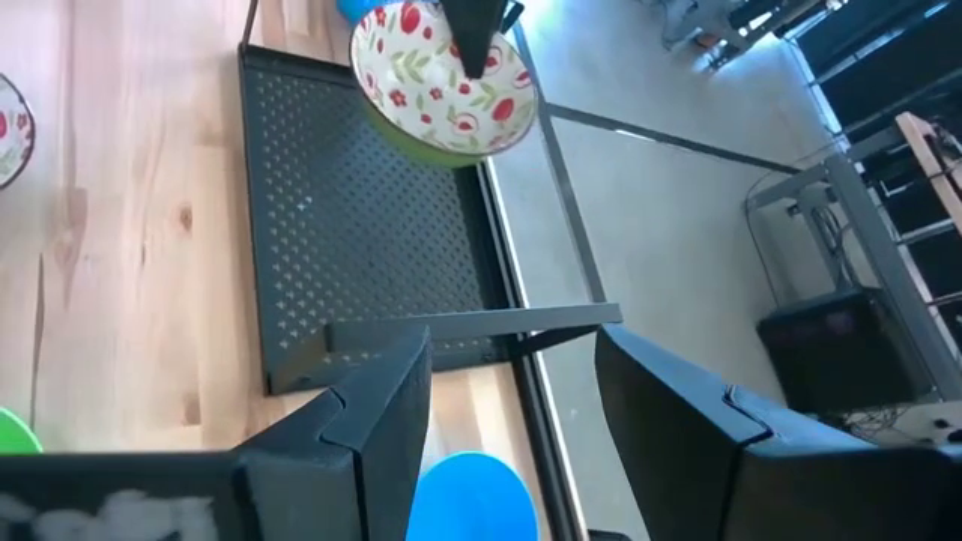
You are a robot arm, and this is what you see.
1. Move the end effector until it points at the plain bright blue bowl seen at column 472, row 505 — how far in each direction, sideways and vertical? No need to be exact. Say it as you would aloud.
Two centimetres to the left; twenty-six centimetres down
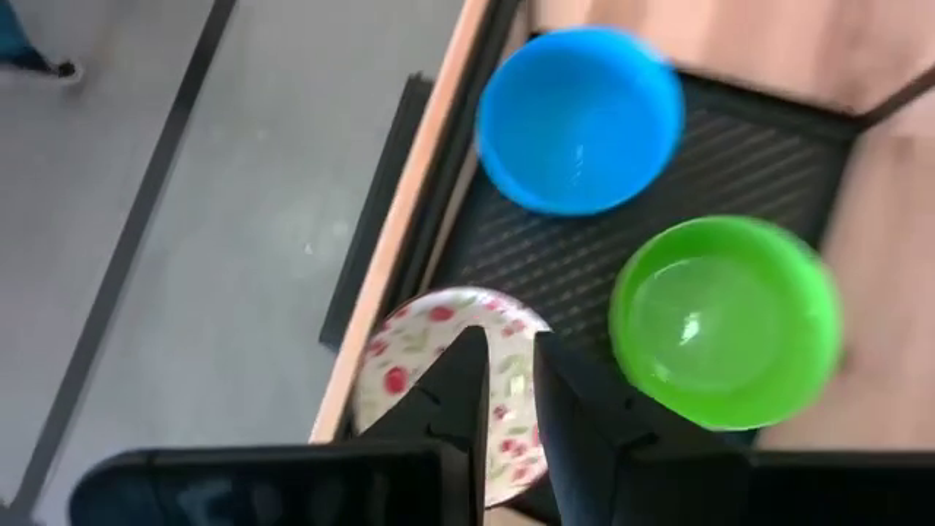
2. Move the end effector until it points at the blue bowl seen at column 579, row 114 — how far in each direction, sideways and vertical? No need to be exact. Say it as you would aloud.
Six centimetres to the right; four centimetres up
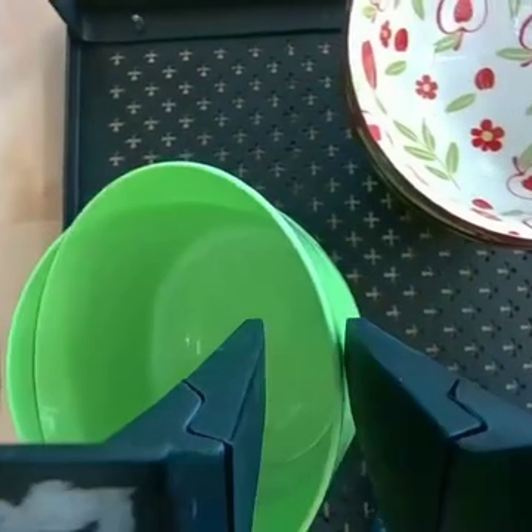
3. Move the end effector until it points at the black tray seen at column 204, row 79 — how far in each direction, sideways and vertical? No need to be exact. Say it as you would aloud.
Four centimetres to the left; six centimetres up
